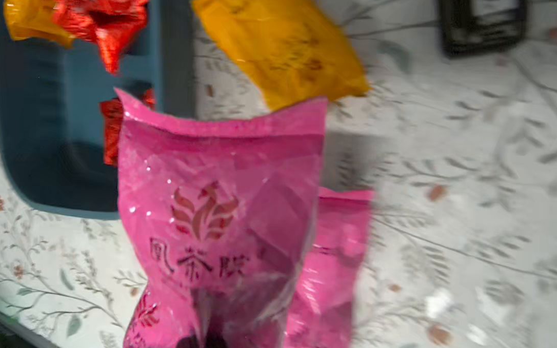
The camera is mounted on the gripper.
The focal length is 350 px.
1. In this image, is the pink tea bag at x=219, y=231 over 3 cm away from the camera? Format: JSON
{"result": true}
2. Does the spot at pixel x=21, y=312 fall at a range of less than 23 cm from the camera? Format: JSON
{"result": false}
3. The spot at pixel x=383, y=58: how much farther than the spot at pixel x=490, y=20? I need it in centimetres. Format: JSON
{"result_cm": 3.0}
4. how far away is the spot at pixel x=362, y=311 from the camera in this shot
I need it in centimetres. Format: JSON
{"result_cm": 25.0}
